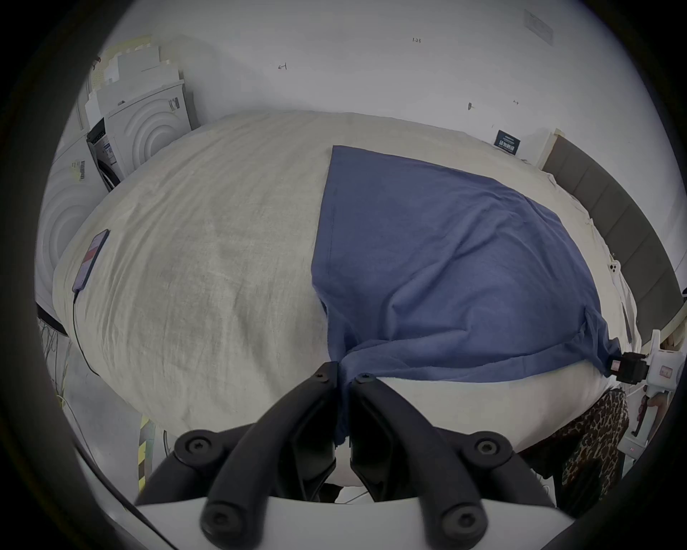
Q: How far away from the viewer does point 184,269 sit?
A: 8.2 inches
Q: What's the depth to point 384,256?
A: 9.4 inches
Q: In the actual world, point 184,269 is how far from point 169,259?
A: 1.6 inches
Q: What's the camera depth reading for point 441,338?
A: 7.0 inches
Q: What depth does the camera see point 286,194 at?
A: 11.7 inches
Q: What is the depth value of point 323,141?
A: 17.3 inches
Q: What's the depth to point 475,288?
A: 8.7 inches
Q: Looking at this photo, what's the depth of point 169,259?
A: 8.5 inches
